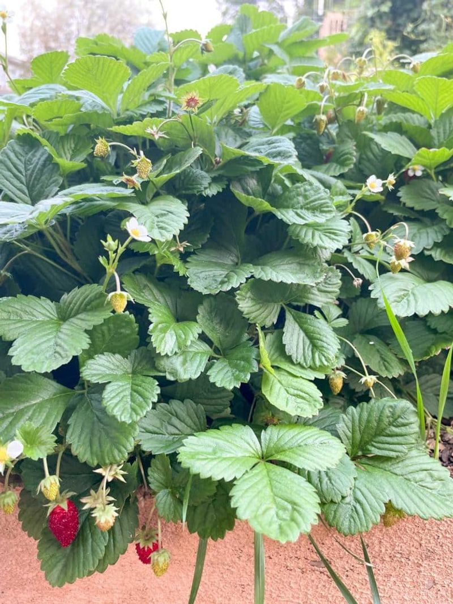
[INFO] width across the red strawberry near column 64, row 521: 1.4 centimeters
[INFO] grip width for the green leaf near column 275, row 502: 3.8 centimeters
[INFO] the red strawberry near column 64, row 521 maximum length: 2.3 centimeters
